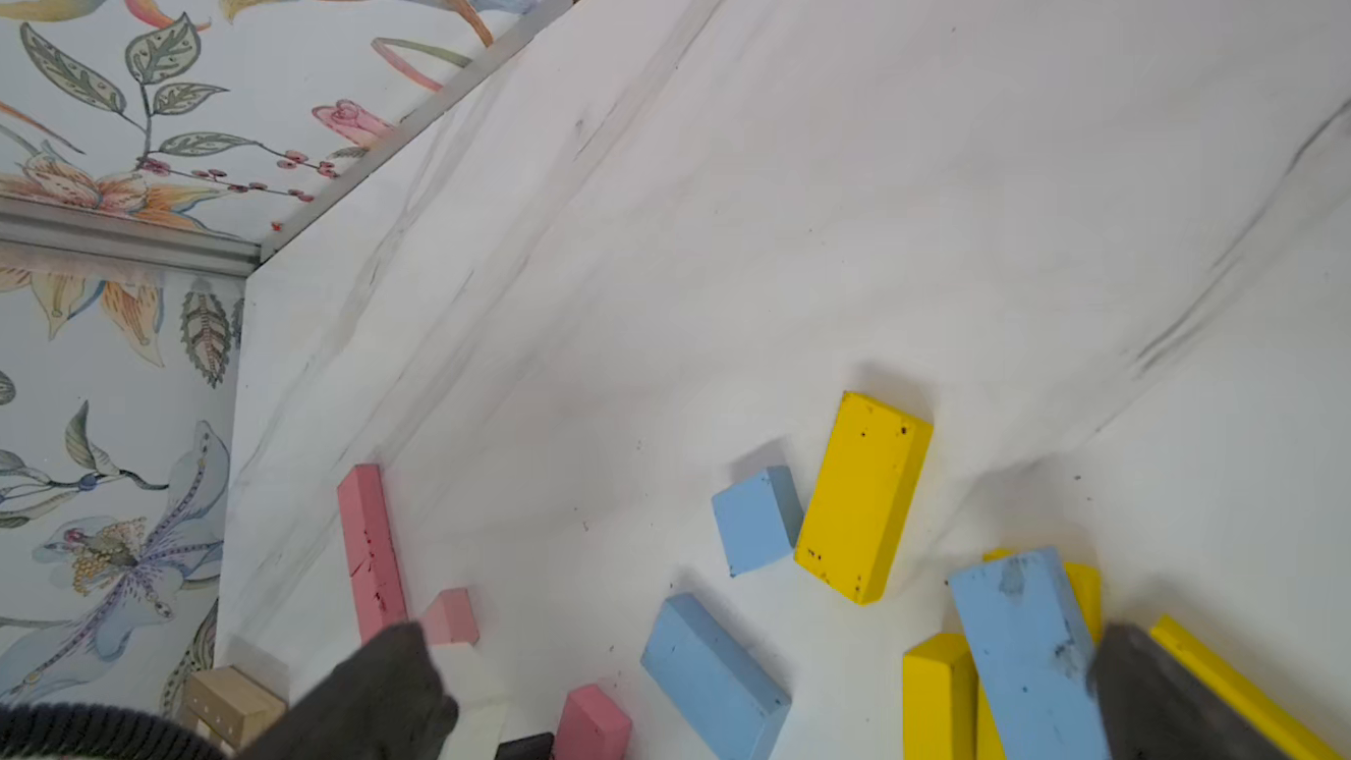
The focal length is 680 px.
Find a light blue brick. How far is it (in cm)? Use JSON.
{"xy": [719, 687], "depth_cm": 25.6}
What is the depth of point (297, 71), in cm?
50.8
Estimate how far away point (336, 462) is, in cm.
49.9
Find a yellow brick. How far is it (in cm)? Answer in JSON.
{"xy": [854, 522], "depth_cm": 23.3}
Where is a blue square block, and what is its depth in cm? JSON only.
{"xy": [760, 513], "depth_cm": 25.7}
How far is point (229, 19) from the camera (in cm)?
45.9
